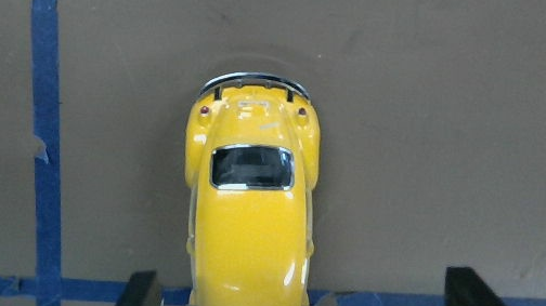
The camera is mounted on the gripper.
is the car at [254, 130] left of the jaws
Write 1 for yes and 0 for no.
1
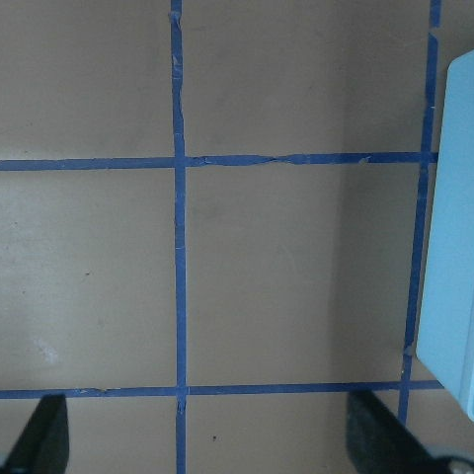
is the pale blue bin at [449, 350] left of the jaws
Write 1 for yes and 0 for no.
0
